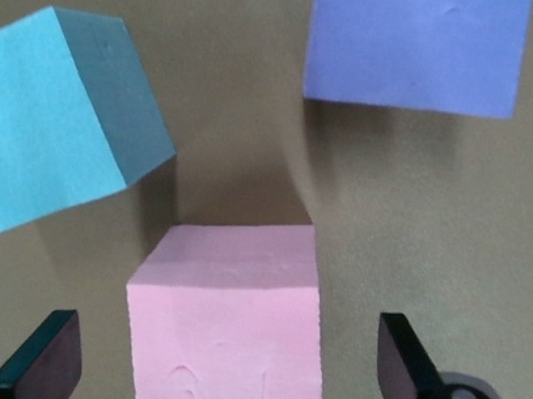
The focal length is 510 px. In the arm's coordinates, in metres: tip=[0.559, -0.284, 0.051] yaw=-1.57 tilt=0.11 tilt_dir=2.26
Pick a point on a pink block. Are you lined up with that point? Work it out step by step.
Pink block: at (223, 300)
Spot straight below the gripper: (228, 341)
Gap right in the image ≈ -0.001 m
Gap up in the image ≈ 0.014 m
Image right, in the arm's axes = (cos(yaw), sin(yaw)) = (cos(-1.57), sin(-1.57)) = (0.001, -1.000)
Image up, in the arm's axes = (-sin(yaw), cos(yaw)) = (1.000, 0.001)
Move = gap right × image right + gap up × image up = -0.001 × (0.001, -1.000) + 0.014 × (1.000, 0.001) = (0.014, 0.001) m
New position = tip + move = (0.559, -0.284) + (0.014, 0.001) = (0.573, -0.283) m
Distance to move = √(0.014² + 0.001²) = 0.014 m
Lined up (within 0.02 m)? 0.014 < 0.02, so yes
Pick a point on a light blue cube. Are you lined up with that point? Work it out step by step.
Light blue cube: at (34, 118)
Spot straight below the gripper: (228, 341)
Gap right in the image ≈ -0.057 m
Gap up in the image ≈ 0.073 m
Image right, in the arm's axes = (cos(yaw), sin(yaw)) = (cos(-1.57), sin(-1.57)) = (0.001, -1.000)
Image up, in the arm's axes = (-sin(yaw), cos(yaw)) = (1.000, 0.001)
Move = gap right × image right + gap up × image up = -0.057 × (0.001, -1.000) + 0.073 × (1.000, 0.001) = (0.073, 0.057) m
New position = tip + move = (0.559, -0.284) + (0.073, 0.057) = (0.632, -0.227) m
Distance to move = √(0.073² + 0.057²) = 0.093 m
Lined up (within 0.02 m)? 0.093 ≥ 0.02, so no
